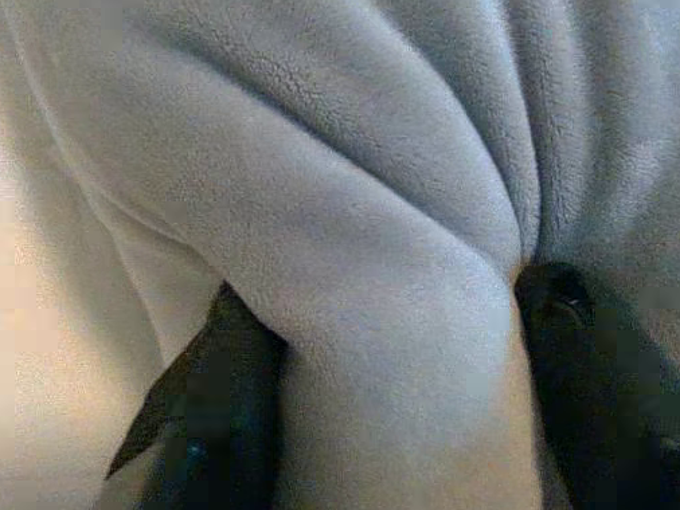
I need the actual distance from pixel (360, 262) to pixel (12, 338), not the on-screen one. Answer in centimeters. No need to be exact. ~13 centimeters
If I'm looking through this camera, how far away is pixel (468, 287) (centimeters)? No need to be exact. ~7 centimeters
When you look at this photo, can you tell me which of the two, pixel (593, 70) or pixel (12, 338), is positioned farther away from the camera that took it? Pixel (12, 338)
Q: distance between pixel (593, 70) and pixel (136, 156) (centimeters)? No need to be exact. ~7 centimeters
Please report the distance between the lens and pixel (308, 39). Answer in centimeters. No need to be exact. ~7 centimeters
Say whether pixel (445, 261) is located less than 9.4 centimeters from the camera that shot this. Yep
